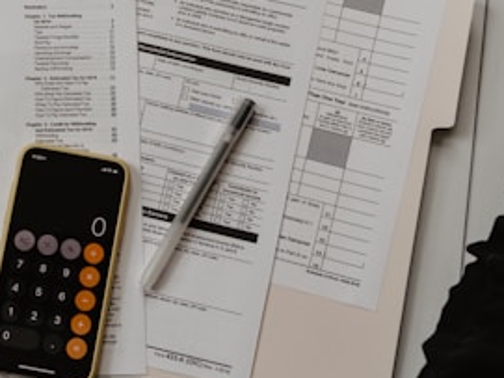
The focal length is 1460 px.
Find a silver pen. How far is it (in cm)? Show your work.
Pixel: (198, 192)
Edges: (144, 287), (250, 99)
Size in pixels = √((250 − 144)² + (287 − 99)²) = 216 px
Actual size ≈ 13.8 cm
Depth = focal length × actual size / size in pixels = 1460 × 13.8 / 216 = 93.3 cm
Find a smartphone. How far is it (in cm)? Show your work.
Pixel: (56, 265)
Edges: (36, 377), (77, 151)
Size in pixels = √((77 − 36)² + (377 − 151)²) = 230 px
Actual size ≈ 14.5 cm
Depth = focal length × actual size / size in pixels = 1460 × 14.5 / 230 = 92.0 cm
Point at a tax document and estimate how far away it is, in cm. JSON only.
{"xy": [186, 118], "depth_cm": 95.2}
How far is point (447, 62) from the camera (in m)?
0.95
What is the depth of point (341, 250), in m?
0.94
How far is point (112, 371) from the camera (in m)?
0.93
